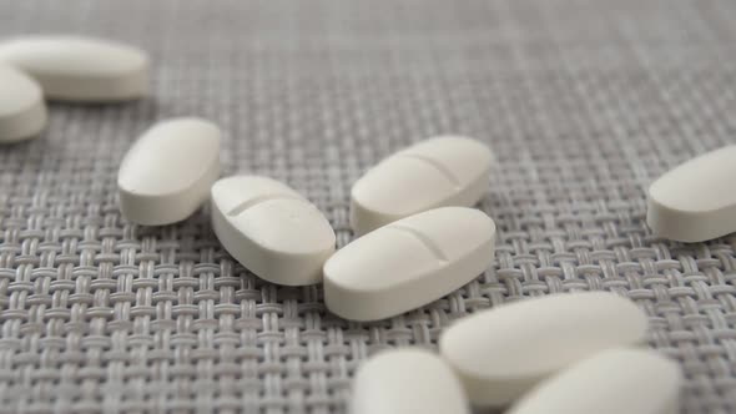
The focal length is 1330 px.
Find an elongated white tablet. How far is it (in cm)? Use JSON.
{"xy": [537, 342], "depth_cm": 11.1}
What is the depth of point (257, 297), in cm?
12.6
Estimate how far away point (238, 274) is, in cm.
12.8
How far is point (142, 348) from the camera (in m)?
0.119
